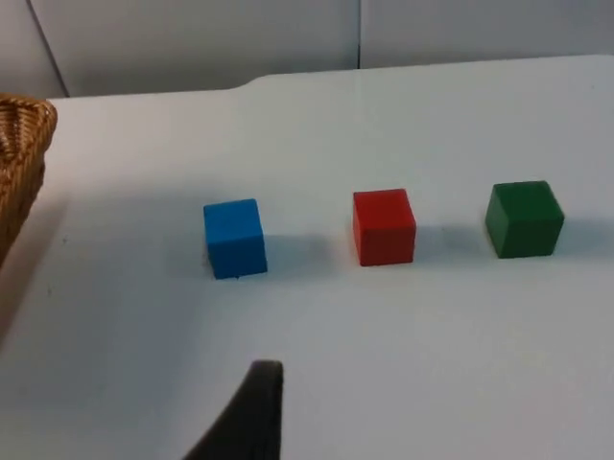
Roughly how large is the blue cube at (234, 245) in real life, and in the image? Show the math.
Actual span ≈ 6.9 cm
Endpoints: (229, 202), (239, 276)
Span in pixels = sqrt((239 - 229)^2 + (276 - 202)^2) = 75 px
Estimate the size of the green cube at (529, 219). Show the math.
Actual span ≈ 7.6 cm
Endpoints: (484, 222), (563, 217)
Span in pixels = sqrt((563 - 484)^2 + (222 - 217)^2) = 79 px
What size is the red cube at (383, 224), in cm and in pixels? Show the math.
Actual span ≈ 6.8 cm
Endpoints: (381, 191), (387, 264)
Span in pixels = sqrt((387 - 381)^2 + (264 - 191)^2) = 73 px
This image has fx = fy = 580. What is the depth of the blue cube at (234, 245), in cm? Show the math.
Depth = focal length * actual span / span in pixels = 580 * 6.9 / 75 = 53.4 cm
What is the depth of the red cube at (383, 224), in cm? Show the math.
Depth = focal length * actual span / span in pixels = 580 * 6.8 / 73 = 54.0 cm
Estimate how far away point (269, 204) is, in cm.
60.6
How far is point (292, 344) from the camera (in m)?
0.487
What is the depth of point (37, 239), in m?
0.582
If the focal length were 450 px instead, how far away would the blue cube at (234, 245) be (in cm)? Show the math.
Depth = focal length * actual span / span in pixels = 450 * 6.9 / 75 = 41.4 cm
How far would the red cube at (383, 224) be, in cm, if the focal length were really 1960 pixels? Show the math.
Depth = focal length * actual span / span in pixels = 1960 * 6.8 / 73 = 182.6 cm
